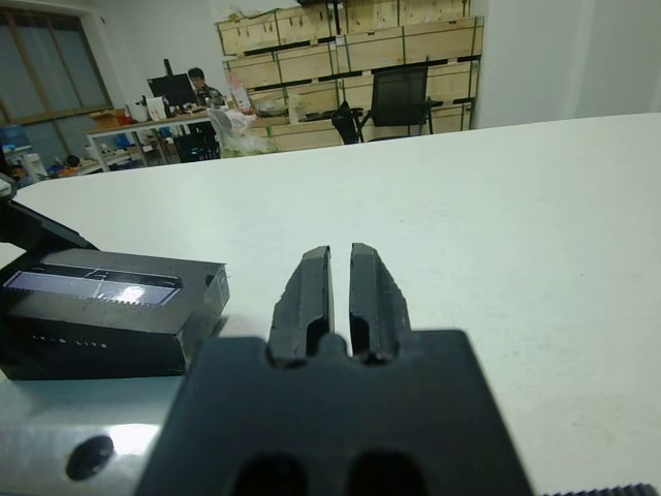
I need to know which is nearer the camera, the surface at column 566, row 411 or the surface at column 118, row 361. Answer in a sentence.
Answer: Of the surface at column 566, row 411 and the surface at column 118, row 361, nearest the camera position is the surface at column 566, row 411.
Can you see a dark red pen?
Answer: nope
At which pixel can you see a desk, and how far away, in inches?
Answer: column 155, row 125, 115.6 inches
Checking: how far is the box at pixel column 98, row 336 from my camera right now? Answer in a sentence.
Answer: The image puts the box at pixel column 98, row 336 at a depth of 5.5 inches.
